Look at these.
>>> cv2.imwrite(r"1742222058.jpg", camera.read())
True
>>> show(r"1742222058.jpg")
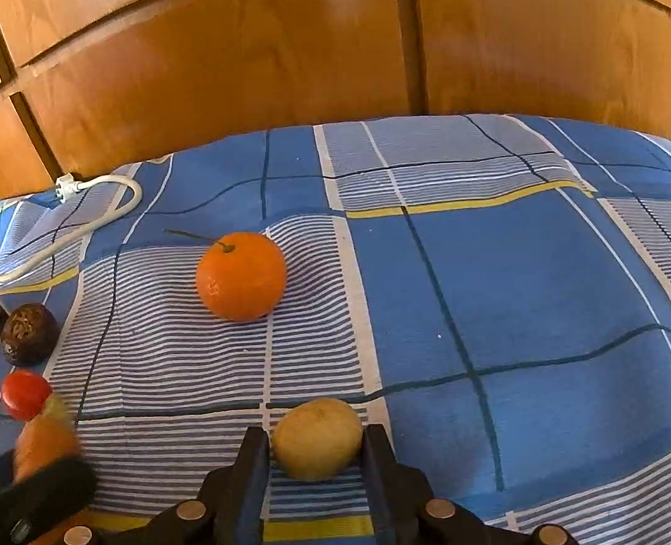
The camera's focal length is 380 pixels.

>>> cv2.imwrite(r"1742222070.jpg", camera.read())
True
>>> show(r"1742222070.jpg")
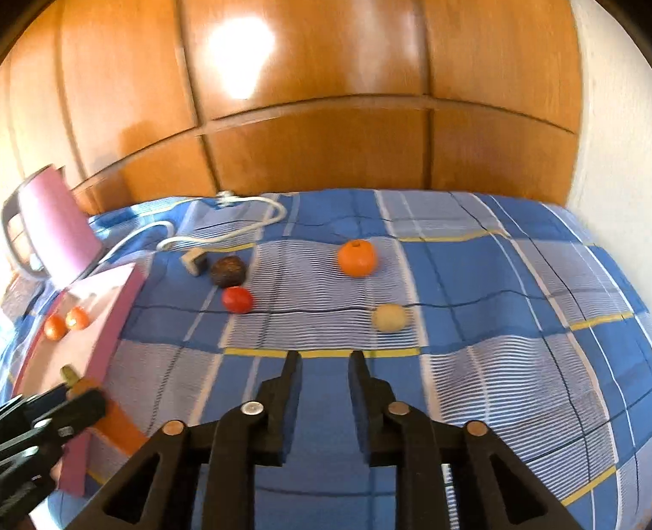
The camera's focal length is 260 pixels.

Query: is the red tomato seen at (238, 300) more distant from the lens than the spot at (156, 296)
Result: No.
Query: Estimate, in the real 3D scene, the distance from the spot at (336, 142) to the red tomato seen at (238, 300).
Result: 31.2 centimeters.
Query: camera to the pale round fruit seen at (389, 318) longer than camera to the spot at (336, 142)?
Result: No.
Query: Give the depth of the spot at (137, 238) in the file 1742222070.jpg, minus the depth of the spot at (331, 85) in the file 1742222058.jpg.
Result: 8.5 centimeters.
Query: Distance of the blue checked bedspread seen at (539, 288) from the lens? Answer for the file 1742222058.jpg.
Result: 15.1 centimeters.
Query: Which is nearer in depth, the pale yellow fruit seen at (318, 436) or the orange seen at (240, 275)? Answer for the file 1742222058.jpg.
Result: The pale yellow fruit.
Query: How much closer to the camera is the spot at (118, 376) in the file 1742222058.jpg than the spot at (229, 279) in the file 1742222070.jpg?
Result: 11.9 centimeters.
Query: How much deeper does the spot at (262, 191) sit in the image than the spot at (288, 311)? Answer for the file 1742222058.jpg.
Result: 7.3 centimeters.
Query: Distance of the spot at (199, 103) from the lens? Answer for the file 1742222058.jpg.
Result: 32.0 centimeters.
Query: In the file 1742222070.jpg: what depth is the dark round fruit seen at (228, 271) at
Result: 27.1 centimeters.
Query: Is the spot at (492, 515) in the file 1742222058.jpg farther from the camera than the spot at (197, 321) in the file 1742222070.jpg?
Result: No.
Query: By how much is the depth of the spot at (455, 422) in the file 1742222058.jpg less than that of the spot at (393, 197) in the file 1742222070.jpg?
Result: 28.6 centimeters.
